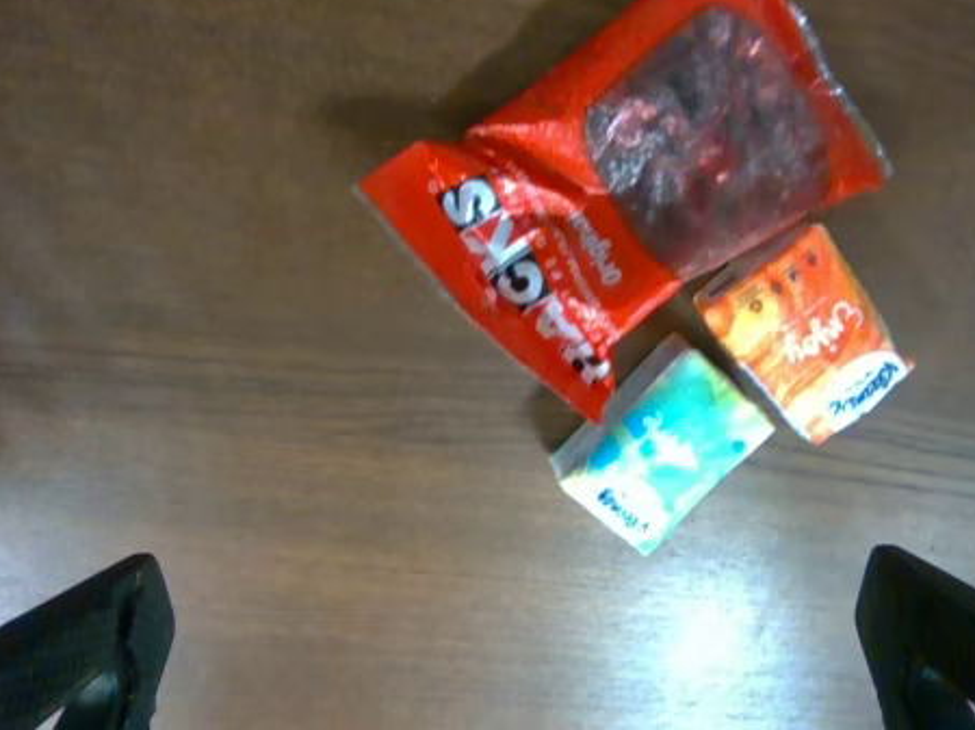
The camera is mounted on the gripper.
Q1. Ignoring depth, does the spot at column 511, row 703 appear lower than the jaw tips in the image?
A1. yes

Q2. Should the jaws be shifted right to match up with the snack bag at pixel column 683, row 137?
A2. yes

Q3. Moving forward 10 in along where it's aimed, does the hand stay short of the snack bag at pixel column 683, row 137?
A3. no

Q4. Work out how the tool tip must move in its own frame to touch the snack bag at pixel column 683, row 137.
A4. 2.2 in right, 1.2 in up, 6.6 in forward

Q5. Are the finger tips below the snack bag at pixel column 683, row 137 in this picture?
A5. yes

